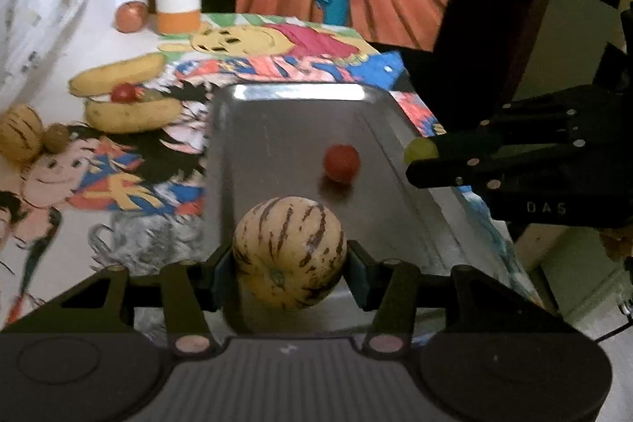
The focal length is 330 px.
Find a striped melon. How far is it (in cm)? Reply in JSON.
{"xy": [290, 251], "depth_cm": 12.5}
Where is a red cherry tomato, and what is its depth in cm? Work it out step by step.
Position in the image: (341, 162)
Edge pixels: (336, 183), (346, 144)
Apparent size = √((346 - 336)² + (183 - 144)²) = 40 px
Physical size ≈ 3.3 cm
Depth = focal length × physical size / apparent size = 330 × 3.3 / 40 = 27.2 cm
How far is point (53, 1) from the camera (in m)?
0.289
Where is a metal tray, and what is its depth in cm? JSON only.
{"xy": [286, 127], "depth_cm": 33.2}
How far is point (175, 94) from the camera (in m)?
0.368
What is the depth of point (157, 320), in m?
0.157
